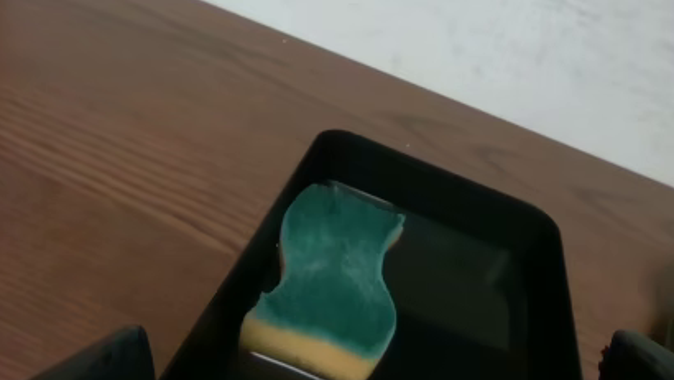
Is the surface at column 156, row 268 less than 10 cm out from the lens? No.
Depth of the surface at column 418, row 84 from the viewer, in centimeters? 60.0 cm.
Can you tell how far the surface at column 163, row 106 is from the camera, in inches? 16.9 in.
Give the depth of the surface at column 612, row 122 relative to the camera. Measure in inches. 22.3 in.
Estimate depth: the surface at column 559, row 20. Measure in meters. 0.524 m.
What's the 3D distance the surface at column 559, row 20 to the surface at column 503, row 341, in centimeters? 35.4 cm.
